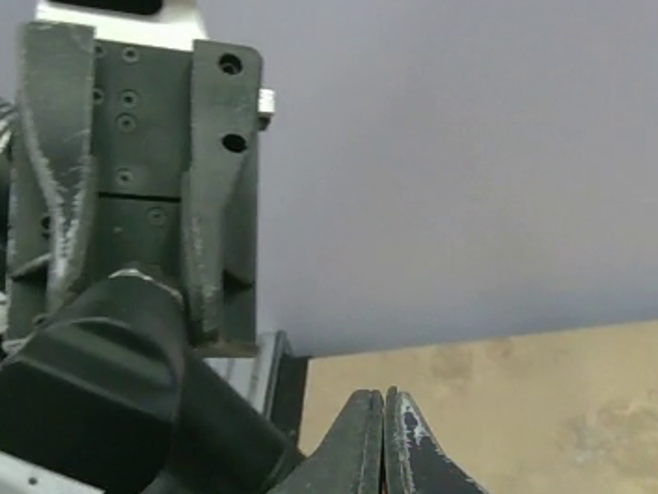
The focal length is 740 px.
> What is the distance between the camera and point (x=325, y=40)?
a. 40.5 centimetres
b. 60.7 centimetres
b
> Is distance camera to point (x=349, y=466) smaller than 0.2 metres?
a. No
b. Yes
b
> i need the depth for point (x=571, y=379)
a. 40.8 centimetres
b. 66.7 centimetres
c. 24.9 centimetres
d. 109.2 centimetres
b
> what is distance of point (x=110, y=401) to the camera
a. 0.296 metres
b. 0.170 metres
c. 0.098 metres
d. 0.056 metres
c
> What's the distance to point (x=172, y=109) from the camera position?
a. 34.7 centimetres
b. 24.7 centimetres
b
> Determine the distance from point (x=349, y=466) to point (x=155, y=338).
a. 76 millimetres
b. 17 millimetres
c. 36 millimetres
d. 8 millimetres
c
